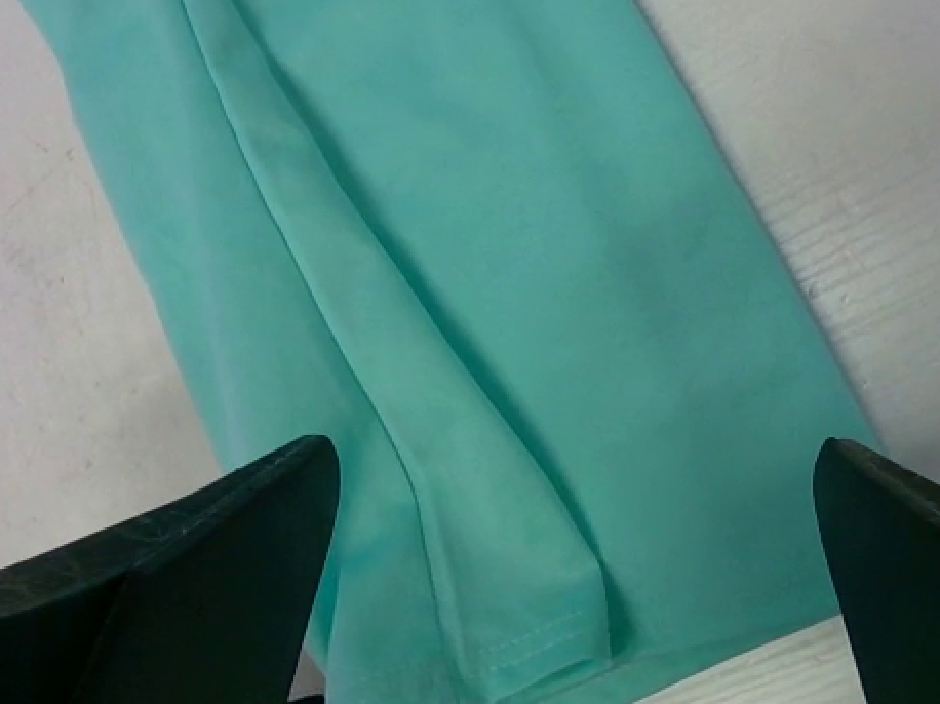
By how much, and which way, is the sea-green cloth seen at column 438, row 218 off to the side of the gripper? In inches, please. Approximately 1.6 inches left.
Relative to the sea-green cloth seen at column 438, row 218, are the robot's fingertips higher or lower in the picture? The robot's fingertips are lower in the picture.
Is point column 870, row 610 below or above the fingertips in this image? Point column 870, row 610 appears below the fingertips in the image.
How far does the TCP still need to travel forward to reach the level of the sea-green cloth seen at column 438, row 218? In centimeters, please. Estimated 11.6 centimeters.
